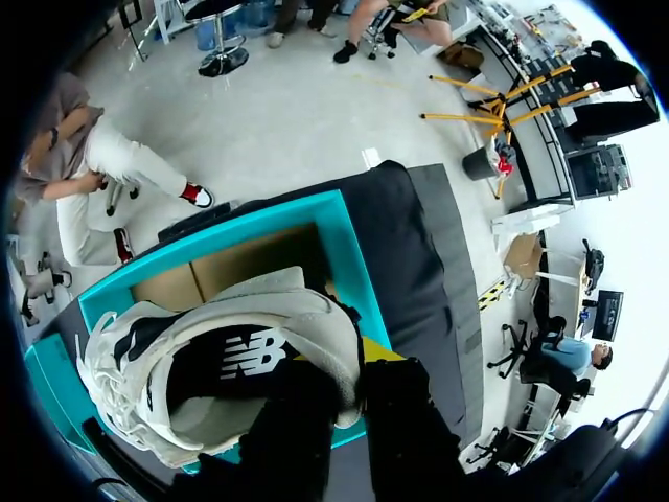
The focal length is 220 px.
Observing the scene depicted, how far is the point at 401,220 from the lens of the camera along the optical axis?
0.394 m

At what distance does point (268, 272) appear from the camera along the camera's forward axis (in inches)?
12.38

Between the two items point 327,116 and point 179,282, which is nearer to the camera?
point 179,282

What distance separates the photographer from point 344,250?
24.6 cm

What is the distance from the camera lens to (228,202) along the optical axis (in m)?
0.875

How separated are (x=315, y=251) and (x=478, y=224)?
1.606 m

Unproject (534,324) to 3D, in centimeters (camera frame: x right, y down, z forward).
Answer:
(232.7, 85.1, 196.2)

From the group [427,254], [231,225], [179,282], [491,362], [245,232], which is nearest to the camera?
[231,225]

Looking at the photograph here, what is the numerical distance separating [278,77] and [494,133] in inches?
66.60

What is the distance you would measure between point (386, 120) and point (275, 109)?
2.362 feet

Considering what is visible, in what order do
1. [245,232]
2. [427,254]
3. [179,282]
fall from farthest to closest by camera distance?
1. [427,254]
2. [179,282]
3. [245,232]

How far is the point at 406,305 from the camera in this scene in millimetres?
399

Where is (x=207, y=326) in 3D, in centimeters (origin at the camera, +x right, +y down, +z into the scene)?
(-6.7, 3.2, 8.3)

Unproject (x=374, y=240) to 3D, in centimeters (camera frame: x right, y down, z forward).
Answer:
(4.1, -3.0, 37.8)

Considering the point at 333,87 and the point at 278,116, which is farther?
the point at 333,87

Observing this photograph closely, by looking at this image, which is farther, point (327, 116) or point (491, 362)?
point (491, 362)

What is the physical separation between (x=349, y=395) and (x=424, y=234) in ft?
1.234

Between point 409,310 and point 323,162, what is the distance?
3.227ft

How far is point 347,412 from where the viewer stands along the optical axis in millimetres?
79

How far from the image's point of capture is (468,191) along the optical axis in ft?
4.886

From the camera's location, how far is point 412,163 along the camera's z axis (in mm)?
1311

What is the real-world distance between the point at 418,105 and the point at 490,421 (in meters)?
3.565

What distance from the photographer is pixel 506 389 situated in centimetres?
181.6
